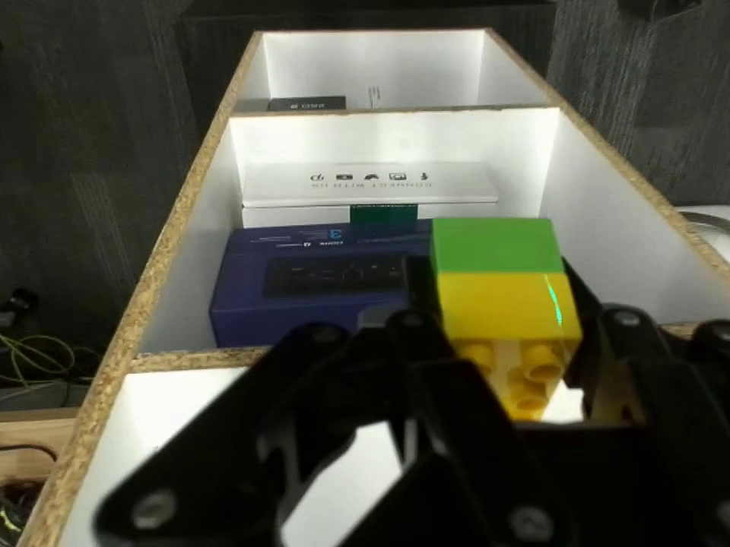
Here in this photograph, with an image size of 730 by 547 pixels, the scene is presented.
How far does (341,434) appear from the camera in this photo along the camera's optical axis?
0.12m

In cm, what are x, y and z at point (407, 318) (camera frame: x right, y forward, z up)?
(1.0, 12.6, -1.0)

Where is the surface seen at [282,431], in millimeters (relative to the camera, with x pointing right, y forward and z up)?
(-14, 95, -27)

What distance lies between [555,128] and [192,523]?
402 millimetres

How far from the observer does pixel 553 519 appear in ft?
0.22

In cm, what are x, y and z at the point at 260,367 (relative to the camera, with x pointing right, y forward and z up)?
(-2.0, 10.9, -1.8)

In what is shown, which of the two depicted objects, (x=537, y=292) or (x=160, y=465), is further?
(x=537, y=292)

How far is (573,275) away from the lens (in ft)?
0.49

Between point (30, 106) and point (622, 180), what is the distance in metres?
0.98

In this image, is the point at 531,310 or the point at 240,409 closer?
the point at 240,409

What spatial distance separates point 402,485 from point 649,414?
41mm

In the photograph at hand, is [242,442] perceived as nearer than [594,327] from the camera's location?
Yes

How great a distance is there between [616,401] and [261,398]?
65 mm

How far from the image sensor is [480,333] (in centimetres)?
13.3

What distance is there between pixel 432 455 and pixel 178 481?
38mm

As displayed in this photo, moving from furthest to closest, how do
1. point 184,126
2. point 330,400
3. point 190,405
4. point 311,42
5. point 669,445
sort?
1. point 184,126
2. point 311,42
3. point 190,405
4. point 330,400
5. point 669,445

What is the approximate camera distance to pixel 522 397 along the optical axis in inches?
5.78

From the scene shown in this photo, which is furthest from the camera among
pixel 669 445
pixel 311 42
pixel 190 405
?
pixel 311 42

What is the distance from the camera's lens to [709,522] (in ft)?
0.22

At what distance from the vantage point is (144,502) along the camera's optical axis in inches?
3.06

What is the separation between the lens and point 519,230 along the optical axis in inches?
6.17

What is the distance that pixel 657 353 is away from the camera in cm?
11.0
